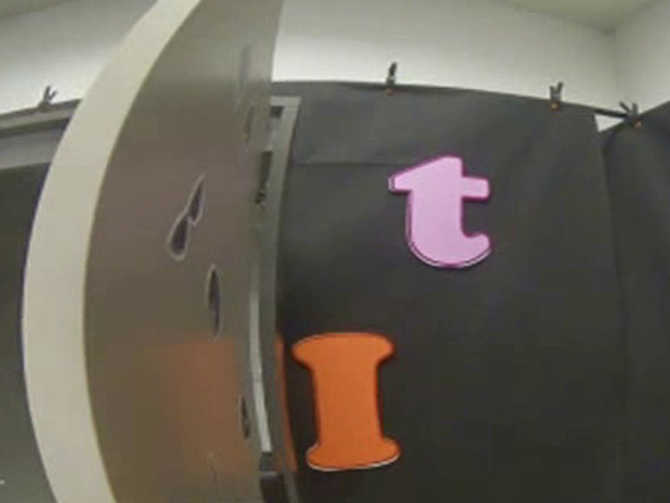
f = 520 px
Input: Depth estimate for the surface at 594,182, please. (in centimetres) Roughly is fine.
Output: 112 cm
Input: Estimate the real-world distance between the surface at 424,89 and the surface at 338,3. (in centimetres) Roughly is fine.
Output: 96 cm
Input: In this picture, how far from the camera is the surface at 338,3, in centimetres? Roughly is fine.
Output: 184 cm
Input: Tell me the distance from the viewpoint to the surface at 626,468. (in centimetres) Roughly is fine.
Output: 90 cm
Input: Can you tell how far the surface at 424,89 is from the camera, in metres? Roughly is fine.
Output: 1.19 m
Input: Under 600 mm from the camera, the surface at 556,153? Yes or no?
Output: no
